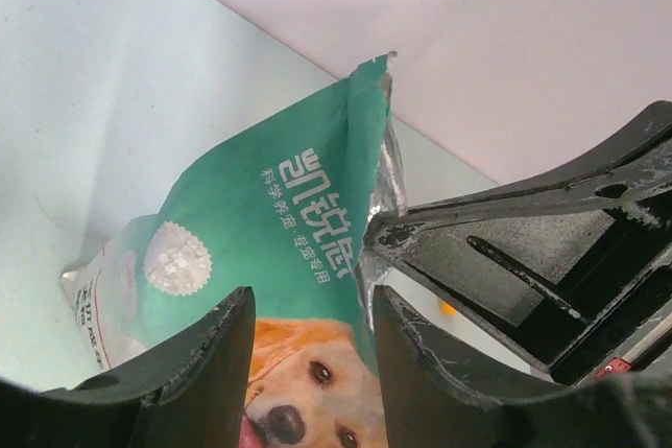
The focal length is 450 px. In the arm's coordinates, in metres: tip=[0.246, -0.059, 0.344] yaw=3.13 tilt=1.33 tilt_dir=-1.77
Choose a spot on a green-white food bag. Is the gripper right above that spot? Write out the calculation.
Green-white food bag: pixel (257, 226)
Where the gripper would land: (86, 380)
Error right in the picture ~ 0.003 m
Error up in the picture ~ 0.043 m
Picture right, in the arm's axes = (cos(yaw), sin(yaw)) = (cos(3.13), sin(3.13)) = (-1.000, 0.012)
Picture up, in the arm's axes = (-sin(yaw), cos(yaw)) = (-0.012, -1.000)
Move = error right * picture right + error up * picture up = 0.003 * (-1.000, 0.012) + 0.043 * (-0.012, -1.000) = (-0.004, -0.043) m
Goal = tip + move = (0.246, -0.059) + (-0.004, -0.043) = (0.242, -0.102) m
Distance to move = sqrt((-0.004)**2 + (-0.043)**2) = 0.043 m
Lined up (within 0.02 m)? 0.043 >= 0.02, so no
